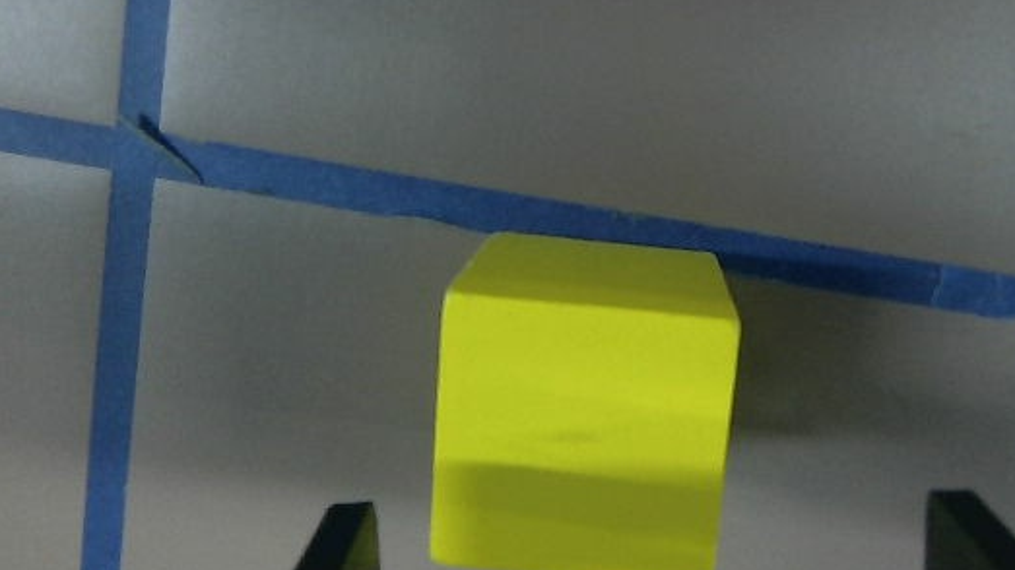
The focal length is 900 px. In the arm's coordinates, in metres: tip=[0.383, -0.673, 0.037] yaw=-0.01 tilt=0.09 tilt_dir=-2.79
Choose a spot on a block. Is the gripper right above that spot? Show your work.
Block: at (587, 404)
Where the gripper would land: (645, 517)
Error right in the picture ≈ -0.010 m
Error up in the picture ≈ 0.024 m
Picture right, in the arm's axes = (cos(yaw), sin(yaw)) = (cos(-0.01), sin(-0.01)) = (1.000, -0.010)
Picture up, in the arm's axes = (-sin(yaw), cos(yaw)) = (0.010, 1.000)
Move = error right * picture right + error up * picture up = -0.010 * (1.000, -0.010) + 0.024 * (0.010, 1.000) = (-0.010, 0.024) m
Target = tip + move = (0.383, -0.673) + (-0.010, 0.024) = (0.373, -0.649) m
Distance to move = sqrt((-0.010)^2 + 0.024^2) = 0.026 m
Lined up (within 0.02 m)? 0.026 >= 0.02, so no
